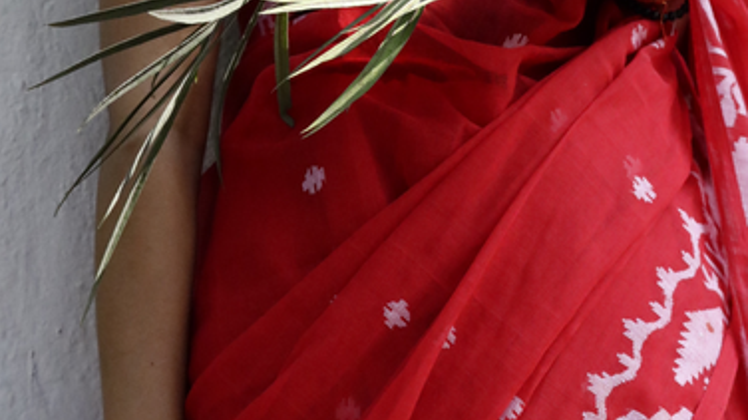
* **camera range to pixel (677, 176):** 915 mm
* **distance camera to the green leaf near (227, 84):** 912 mm
* **depth reading for pixel (378, 411):** 860 mm
* **lens-to-pixel (351, 208) distance:** 914 mm
* **depth at pixel (438, 58):** 922 mm
* **est. distance pixel (378, 411) to the green leaf near (227, 84):** 192 mm
